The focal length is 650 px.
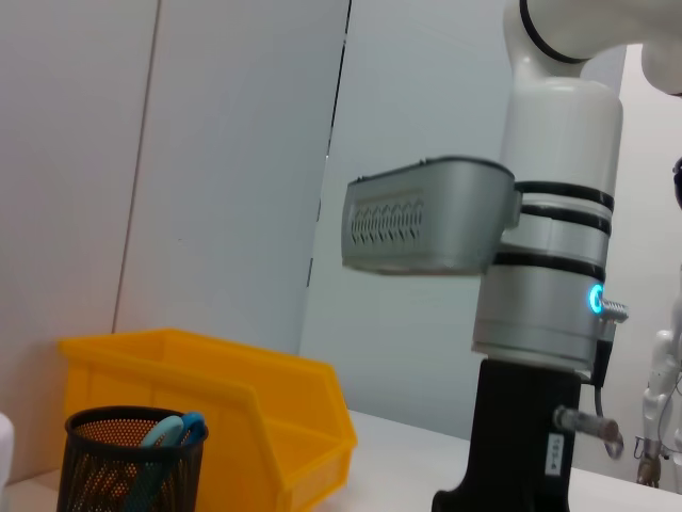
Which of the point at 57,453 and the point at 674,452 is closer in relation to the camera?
the point at 57,453

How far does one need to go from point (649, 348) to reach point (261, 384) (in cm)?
225.0

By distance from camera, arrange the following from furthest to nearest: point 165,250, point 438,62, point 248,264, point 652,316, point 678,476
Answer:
point 652,316 → point 678,476 → point 438,62 → point 248,264 → point 165,250

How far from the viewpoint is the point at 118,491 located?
1.165 feet

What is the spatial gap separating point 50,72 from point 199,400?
0.275 m

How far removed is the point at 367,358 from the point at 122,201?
480 mm

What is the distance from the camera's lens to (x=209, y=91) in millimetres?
687

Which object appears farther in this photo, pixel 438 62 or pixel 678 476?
pixel 678 476

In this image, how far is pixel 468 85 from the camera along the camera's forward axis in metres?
0.928

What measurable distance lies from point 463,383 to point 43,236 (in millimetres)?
614

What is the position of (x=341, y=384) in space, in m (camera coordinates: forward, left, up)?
(0.963, -0.012, -0.187)

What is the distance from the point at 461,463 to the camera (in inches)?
29.54

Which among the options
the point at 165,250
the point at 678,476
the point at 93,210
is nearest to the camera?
the point at 93,210

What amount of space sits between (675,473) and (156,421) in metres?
1.651

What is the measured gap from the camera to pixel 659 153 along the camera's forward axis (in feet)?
8.120

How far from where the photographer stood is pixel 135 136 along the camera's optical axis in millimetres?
598

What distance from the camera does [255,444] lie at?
45.7 centimetres

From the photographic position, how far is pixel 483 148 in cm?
92.5

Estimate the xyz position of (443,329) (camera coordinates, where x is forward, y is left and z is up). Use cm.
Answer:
(93.4, -15.9, -10.1)

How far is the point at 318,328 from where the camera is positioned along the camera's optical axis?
0.973 metres

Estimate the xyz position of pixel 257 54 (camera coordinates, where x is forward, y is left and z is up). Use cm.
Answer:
(76.0, 8.9, 23.7)

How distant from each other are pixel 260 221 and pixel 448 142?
11.98 inches

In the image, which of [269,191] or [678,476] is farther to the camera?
[678,476]
